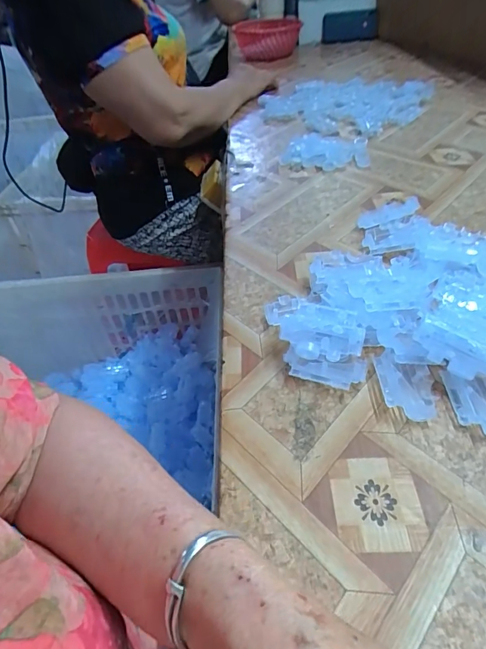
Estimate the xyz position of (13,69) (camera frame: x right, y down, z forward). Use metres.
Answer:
(-1.011, -1.121, 1.829)

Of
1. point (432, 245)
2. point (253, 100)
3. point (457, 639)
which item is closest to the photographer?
point (457, 639)

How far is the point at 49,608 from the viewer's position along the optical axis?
198 millimetres

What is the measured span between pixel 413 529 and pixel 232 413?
0.153 m

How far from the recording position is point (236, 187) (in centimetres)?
60.1

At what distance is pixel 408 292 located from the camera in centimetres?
37.2

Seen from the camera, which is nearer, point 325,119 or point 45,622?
point 45,622

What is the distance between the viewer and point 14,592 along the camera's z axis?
0.187 metres

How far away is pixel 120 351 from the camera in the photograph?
115.8 cm

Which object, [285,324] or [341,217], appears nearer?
[285,324]

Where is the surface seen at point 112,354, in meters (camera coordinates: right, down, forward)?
(-0.367, 0.085, 1.170)

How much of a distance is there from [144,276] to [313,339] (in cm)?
69.9

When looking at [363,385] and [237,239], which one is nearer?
[363,385]

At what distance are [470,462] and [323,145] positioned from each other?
51.6 centimetres

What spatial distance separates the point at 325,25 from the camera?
3.435 feet

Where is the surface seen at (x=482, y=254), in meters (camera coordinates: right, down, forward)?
(0.235, -0.068, 0.408)

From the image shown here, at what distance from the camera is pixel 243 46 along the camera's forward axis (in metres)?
1.022

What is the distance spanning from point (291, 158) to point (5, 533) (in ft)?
1.955

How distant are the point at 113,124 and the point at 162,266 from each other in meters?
0.331

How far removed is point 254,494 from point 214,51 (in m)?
1.417

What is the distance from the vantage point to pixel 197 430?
2.892 ft

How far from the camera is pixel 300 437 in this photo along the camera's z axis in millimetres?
323

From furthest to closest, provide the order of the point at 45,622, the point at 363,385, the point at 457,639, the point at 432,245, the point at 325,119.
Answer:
the point at 325,119
the point at 432,245
the point at 363,385
the point at 457,639
the point at 45,622
